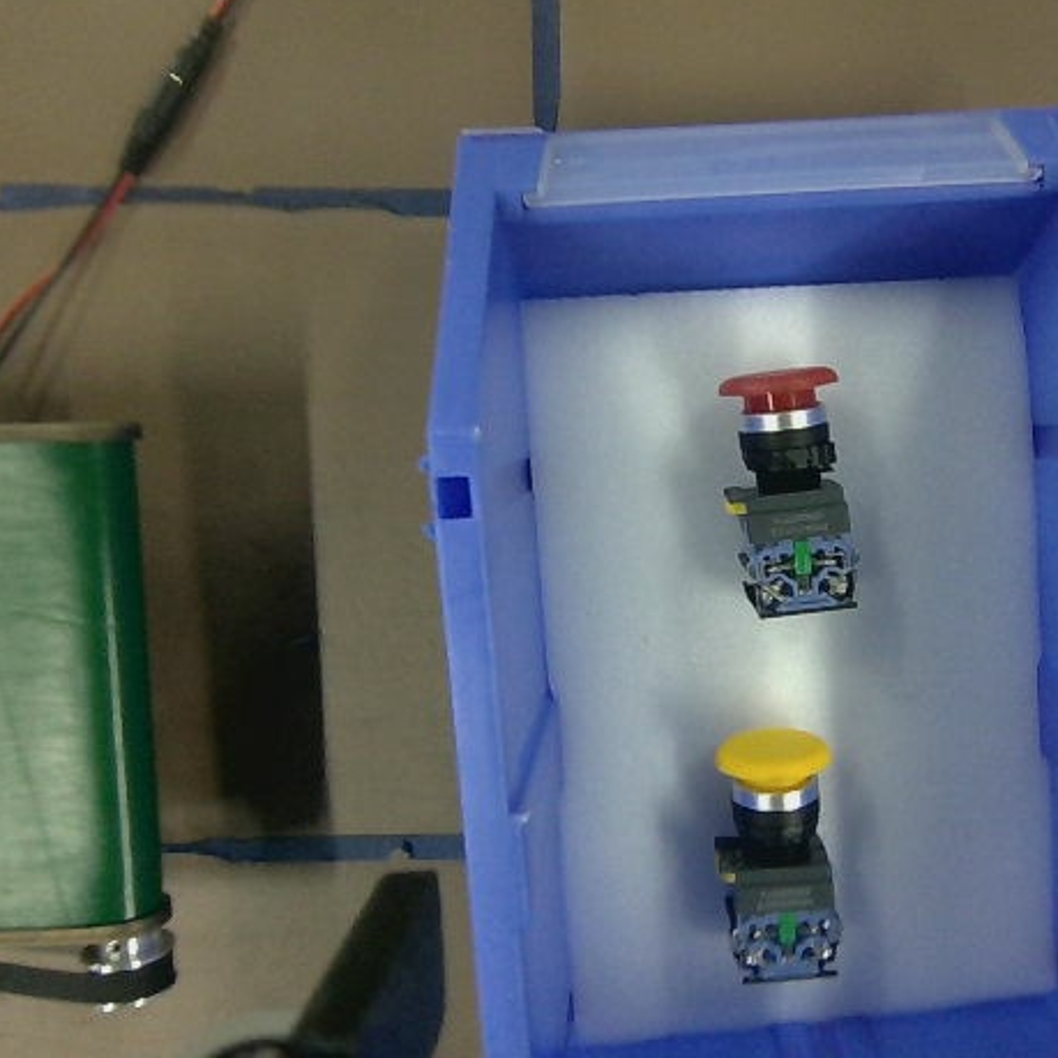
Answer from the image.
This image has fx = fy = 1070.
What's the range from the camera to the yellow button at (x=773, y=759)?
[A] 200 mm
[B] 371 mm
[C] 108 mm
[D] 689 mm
[B] 371 mm

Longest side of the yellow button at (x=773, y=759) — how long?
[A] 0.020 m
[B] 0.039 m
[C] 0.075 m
[B] 0.039 m

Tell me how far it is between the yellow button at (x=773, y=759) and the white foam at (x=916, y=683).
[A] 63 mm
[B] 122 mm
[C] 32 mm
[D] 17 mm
[A] 63 mm

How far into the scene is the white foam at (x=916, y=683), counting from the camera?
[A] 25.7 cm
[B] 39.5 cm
[B] 39.5 cm

